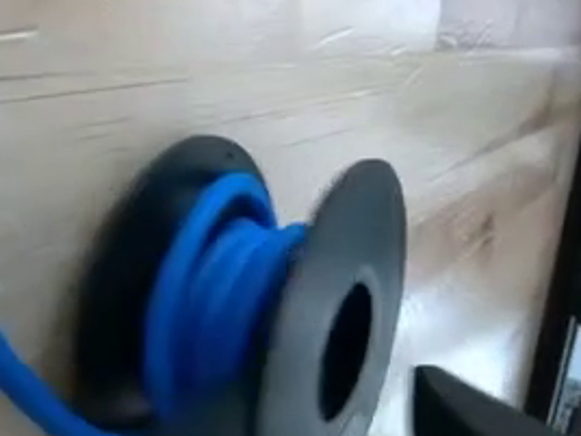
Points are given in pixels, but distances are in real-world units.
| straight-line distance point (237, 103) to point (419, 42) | 105 mm |
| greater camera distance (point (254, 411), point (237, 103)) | point (237, 103) |
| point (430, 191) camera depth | 278 mm |
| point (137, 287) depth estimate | 125 mm |
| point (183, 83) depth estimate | 137 mm |
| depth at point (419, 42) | 237 mm |
